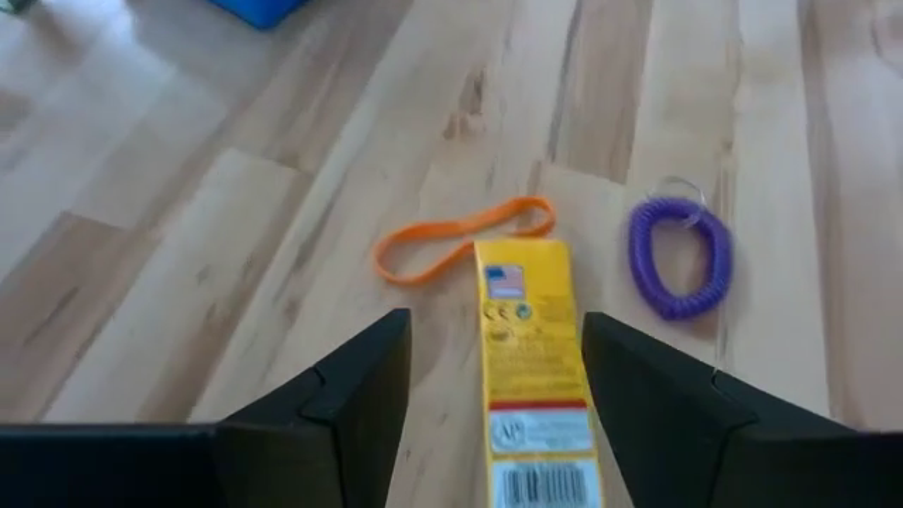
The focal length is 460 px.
Scanning sideways across the image, starting from which edge, left or right, would the purple coil turn up sooner?
[a] left
[b] right
=> [b]
Suppose a robot drags the purple coil a little to the right. Relative to the image, is that away from the centre or toward the centre?
[a] toward the centre
[b] away from the centre
=> [b]
